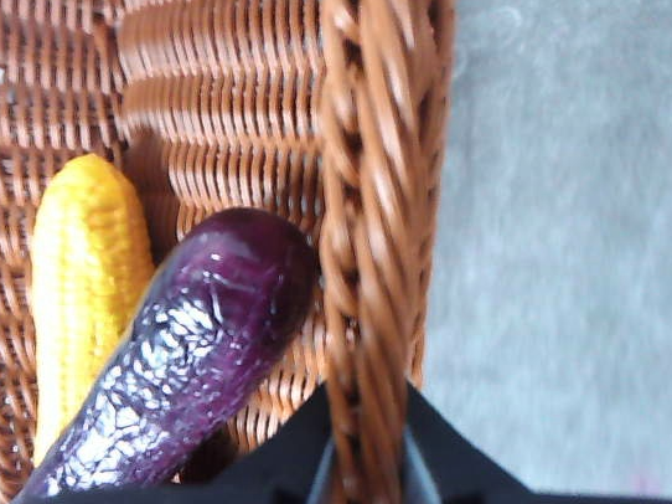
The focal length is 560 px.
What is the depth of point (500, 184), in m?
0.221
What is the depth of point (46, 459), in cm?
16.4
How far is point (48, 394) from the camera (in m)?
0.189
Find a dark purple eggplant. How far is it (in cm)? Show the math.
Position in the image: (189, 350)
Edge pixels: (123, 341), (237, 411)
Apparent size = sqrt((237 - 123)^2 + (411 - 341)^2) = 134 px
True size: about 3.4 cm
Depth = focal length * true size / apparent size = 560 * 3.4 / 134 = 14.2 cm
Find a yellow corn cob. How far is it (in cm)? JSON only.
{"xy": [83, 277], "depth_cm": 18.3}
